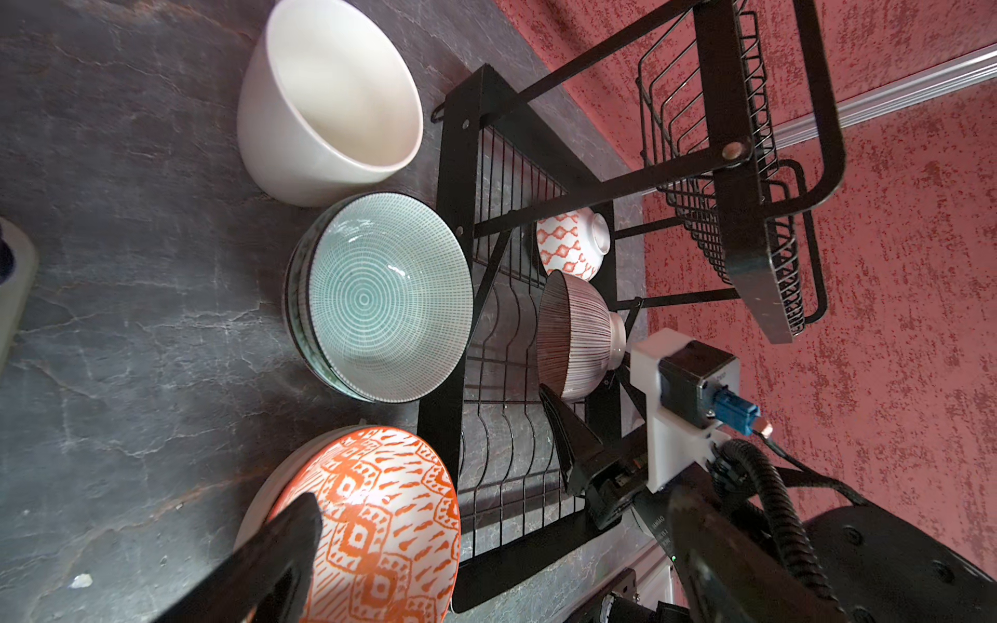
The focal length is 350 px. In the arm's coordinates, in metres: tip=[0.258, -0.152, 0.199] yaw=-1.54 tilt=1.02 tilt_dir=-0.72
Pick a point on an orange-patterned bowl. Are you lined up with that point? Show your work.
Orange-patterned bowl: at (379, 481)
Going straight down, the gripper lands at: (303, 454)
Gap right in the image ≈ 0.061 m
Gap up in the image ≈ -0.026 m
Image right, in the arm's axes = (cos(yaw), sin(yaw)) = (cos(-1.54), sin(-1.54)) = (0.031, -1.000)
Image up, in the arm's axes = (-sin(yaw), cos(yaw)) = (1.000, 0.031)
Move = gap right × image right + gap up × image up = 0.061 × (0.031, -1.000) + (-0.026) × (1.000, 0.031) = (-0.024, -0.062) m
Target = tip + move = (0.258, -0.152) + (-0.024, -0.062) = (0.234, -0.214) m
Length of the move = √((-0.024)² + (-0.062)²) = 0.066 m
Lined up (within 0.02 m)? 0.066 ≥ 0.02, so no
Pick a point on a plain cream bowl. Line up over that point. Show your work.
Plain cream bowl: at (330, 107)
Going straight down, the gripper lands at: (303, 454)
Gap right in the image ≈ 0.003 m
Gap up in the image ≈ 0.200 m
Image right, in the arm's axes = (cos(yaw), sin(yaw)) = (cos(-1.54), sin(-1.54)) = (0.031, -1.000)
Image up, in the arm's axes = (-sin(yaw), cos(yaw)) = (1.000, 0.031)
Move = gap right × image right + gap up × image up = 0.003 × (0.031, -1.000) + 0.200 × (1.000, 0.031) = (0.200, 0.003) m
Target = tip + move = (0.258, -0.152) + (0.200, 0.003) = (0.458, -0.149) m
Length of the move = √(0.200² + 0.003²) = 0.200 m
Lined up before moving (within 0.02 m)? 0.200 ≥ 0.02, so no
